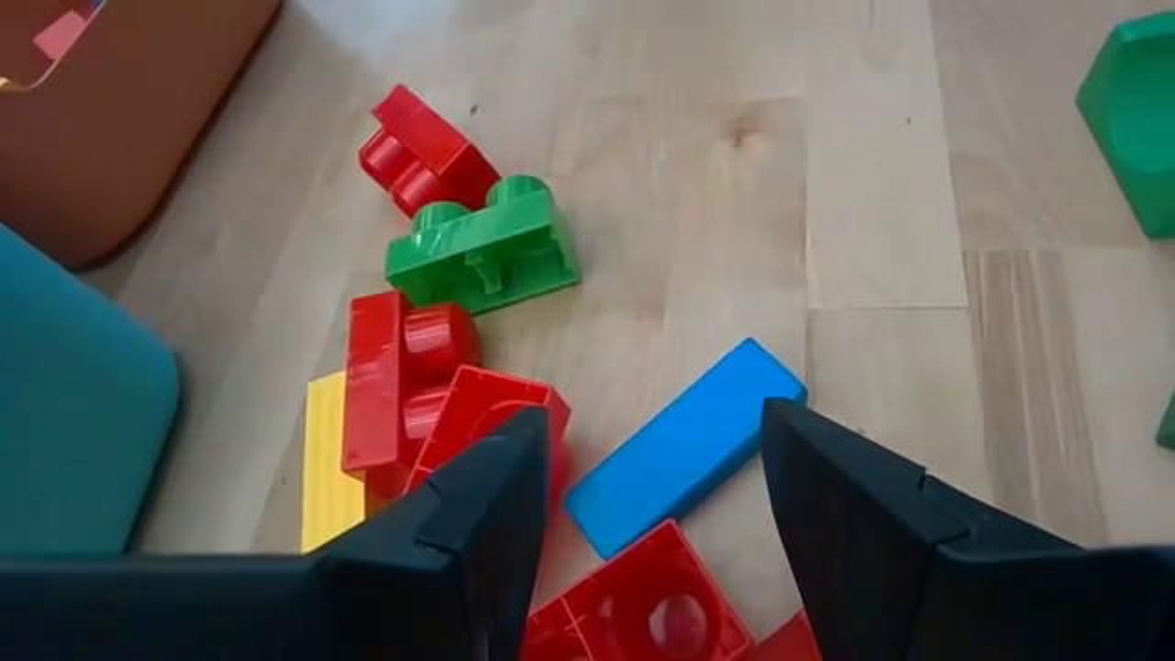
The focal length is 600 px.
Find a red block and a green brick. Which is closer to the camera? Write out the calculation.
Red block: pixel (423, 162), depth ≈ 23.5 cm
Green brick: pixel (487, 257), depth ≈ 20.9 cm
Comparison: 20.9 < 23.5
Closer: green brick
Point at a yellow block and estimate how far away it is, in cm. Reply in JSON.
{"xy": [333, 489], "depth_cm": 19.5}
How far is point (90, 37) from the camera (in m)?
0.273
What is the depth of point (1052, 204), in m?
0.185
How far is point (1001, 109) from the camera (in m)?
0.206
